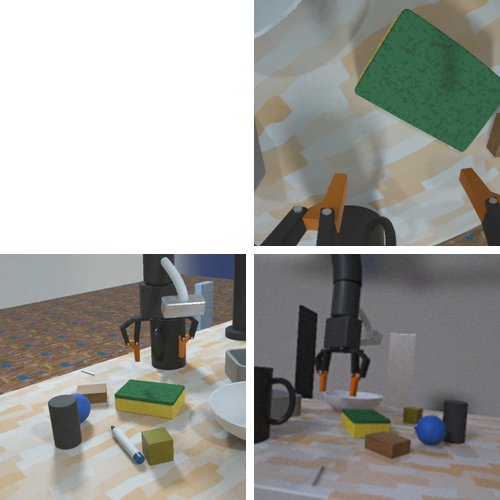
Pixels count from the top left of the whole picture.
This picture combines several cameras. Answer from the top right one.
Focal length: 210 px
<question>What's the z-distance of the sponge at pixel (431, 82) from the camera?</question>
<answer>14.0 cm</answer>
<question>Tell me how far it is between the sponge at pixel (431, 82) and the point at (451, 195).</question>
<answer>15.9 cm</answer>
<question>Is it the case that the point at (366, 125) lies farther from the camera than the point at (342, 29)?</question>
<answer>Yes</answer>
<question>what depth is the point at (295, 137) at</question>
<answer>19.6 cm</answer>
<question>Which is farther out, the point at (357, 174) or the point at (274, 75)?</question>
<answer>The point at (357, 174)</answer>
